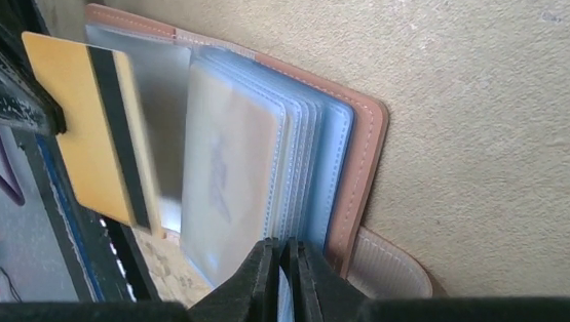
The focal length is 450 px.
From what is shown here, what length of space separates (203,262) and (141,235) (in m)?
0.105

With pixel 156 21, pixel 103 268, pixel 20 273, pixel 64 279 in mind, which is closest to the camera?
pixel 156 21

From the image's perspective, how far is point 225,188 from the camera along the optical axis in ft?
0.540

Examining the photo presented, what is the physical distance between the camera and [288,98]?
134 millimetres

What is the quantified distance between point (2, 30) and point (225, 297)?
15.7 cm

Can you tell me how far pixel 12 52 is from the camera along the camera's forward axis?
0.585 ft

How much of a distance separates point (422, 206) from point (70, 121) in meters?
0.144

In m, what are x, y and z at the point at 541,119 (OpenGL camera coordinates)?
(0.058, 0.009, -0.098)

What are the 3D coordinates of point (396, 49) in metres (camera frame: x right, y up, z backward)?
(0.031, 0.031, -0.121)

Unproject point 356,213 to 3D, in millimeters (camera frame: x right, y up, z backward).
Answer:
(22, -16, -138)

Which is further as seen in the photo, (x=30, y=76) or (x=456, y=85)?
(x=30, y=76)

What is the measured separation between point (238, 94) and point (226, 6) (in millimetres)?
45

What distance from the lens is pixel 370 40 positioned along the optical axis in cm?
12.7

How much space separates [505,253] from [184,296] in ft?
0.616

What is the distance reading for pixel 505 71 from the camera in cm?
10.1

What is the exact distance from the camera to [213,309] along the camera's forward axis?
3.31 inches

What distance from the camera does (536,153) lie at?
0.330 feet

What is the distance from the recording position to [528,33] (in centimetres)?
9.6

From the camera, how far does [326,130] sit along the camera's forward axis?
135mm

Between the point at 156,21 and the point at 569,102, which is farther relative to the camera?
the point at 156,21

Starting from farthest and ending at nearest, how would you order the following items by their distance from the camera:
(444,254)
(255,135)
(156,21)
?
(156,21) → (255,135) → (444,254)

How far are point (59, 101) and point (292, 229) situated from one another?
0.362 feet
